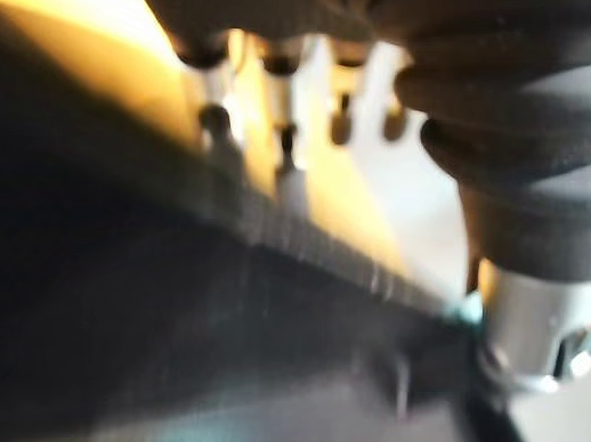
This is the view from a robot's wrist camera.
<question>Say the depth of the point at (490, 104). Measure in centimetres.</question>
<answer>6 centimetres</answer>
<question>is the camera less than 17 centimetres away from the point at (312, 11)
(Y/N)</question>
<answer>Y</answer>
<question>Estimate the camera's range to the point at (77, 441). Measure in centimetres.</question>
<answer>11 centimetres</answer>
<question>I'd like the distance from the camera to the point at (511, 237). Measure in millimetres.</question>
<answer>87 millimetres</answer>
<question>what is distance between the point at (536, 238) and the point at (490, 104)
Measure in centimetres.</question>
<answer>4 centimetres</answer>
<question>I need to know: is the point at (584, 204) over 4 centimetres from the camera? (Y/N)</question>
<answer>Y</answer>
